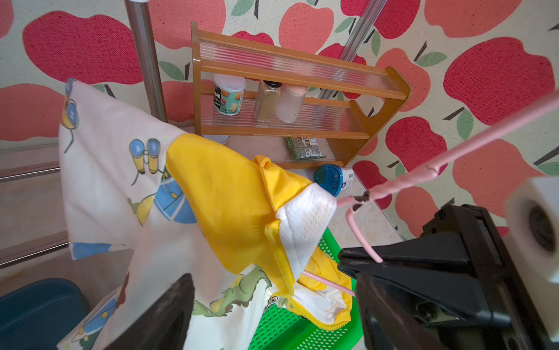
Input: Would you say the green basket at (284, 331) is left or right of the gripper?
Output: right
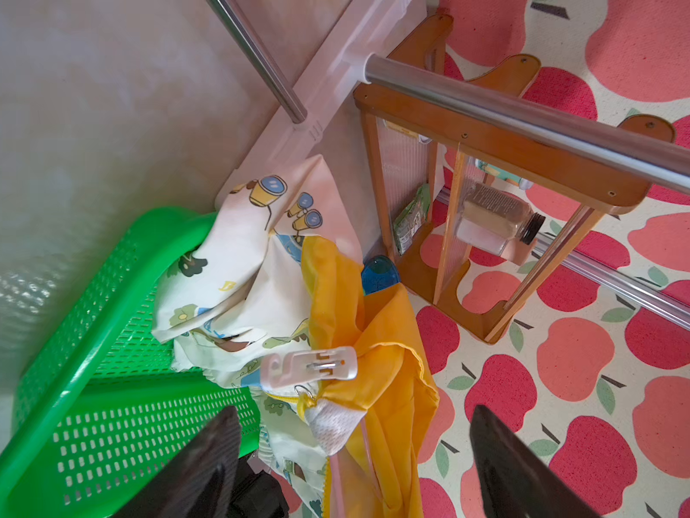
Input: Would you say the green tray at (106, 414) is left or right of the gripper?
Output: left
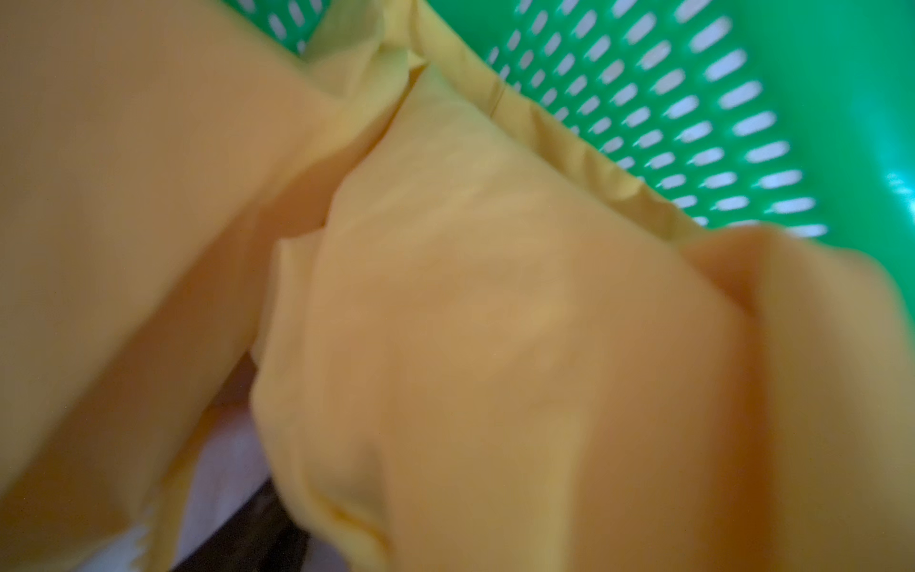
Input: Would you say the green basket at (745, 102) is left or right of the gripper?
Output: right
